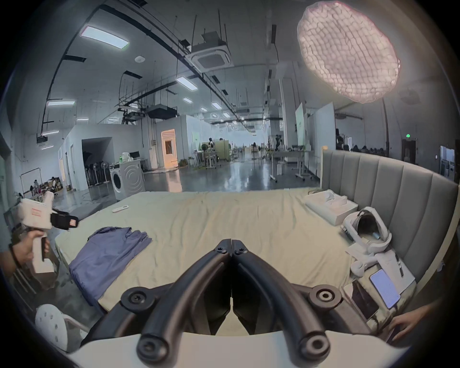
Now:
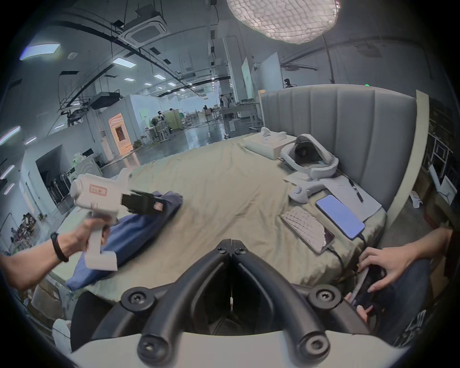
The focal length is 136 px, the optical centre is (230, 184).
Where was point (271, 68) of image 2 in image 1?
[324, 118]
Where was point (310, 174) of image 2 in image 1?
[368, 249]
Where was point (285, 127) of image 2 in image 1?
[346, 190]
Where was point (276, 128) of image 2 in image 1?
[336, 188]
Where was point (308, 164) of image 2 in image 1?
[365, 235]
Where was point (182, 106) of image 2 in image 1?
[231, 137]
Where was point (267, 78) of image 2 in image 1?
[320, 127]
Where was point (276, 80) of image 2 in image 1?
[328, 131]
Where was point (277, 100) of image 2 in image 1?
[342, 162]
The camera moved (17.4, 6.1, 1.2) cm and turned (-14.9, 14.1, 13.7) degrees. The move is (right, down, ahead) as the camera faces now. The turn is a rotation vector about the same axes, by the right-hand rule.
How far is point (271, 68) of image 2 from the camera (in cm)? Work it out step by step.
Same point in image 1: (324, 118)
Lens distortion: too large to triangulate
Depth by eye: about 219.2 cm
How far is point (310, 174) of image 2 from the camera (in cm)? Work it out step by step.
Same point in image 1: (368, 249)
Lens distortion: too large to triangulate
Depth by eye: about 44.1 cm
